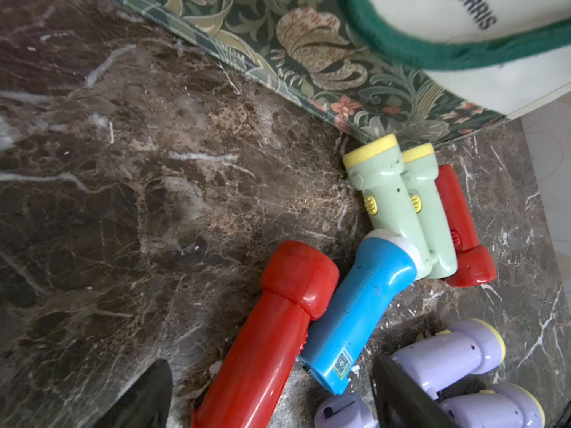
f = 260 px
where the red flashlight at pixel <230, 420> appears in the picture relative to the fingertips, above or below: Below.
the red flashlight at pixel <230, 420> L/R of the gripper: Left.
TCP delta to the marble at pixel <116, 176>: Left by 89 mm, up by 46 mm, forward by 82 mm.
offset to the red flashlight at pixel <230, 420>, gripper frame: Left by 20 mm, down by 50 mm, forward by 11 mm.
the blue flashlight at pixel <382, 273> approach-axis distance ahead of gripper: 92 mm.
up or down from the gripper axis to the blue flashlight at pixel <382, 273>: Down.
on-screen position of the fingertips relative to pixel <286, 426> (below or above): Above.
